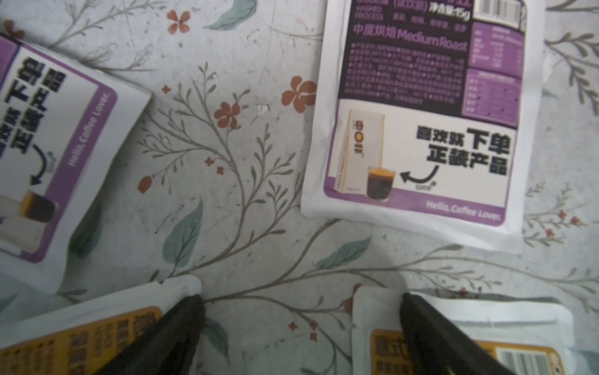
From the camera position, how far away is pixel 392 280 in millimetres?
96

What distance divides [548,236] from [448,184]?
58mm

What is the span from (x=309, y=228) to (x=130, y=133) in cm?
9.4

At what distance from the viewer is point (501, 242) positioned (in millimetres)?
88

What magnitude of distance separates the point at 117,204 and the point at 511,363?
19.2cm

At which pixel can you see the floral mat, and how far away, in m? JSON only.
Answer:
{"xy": [246, 162], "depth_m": 0.099}

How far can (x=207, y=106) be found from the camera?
0.099 m

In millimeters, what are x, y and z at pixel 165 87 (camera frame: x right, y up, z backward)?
(-63, 45, -100)

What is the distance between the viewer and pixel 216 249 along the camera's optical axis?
3.82 inches

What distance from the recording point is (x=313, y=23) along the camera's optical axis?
0.101 metres

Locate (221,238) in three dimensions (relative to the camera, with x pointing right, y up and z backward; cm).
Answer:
(-3.6, -2.2, -9.7)

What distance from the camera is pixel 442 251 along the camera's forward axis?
0.316 ft

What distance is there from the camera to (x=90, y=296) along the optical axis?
0.317 ft

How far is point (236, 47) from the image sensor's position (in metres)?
0.100

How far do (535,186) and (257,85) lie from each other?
13.7 centimetres
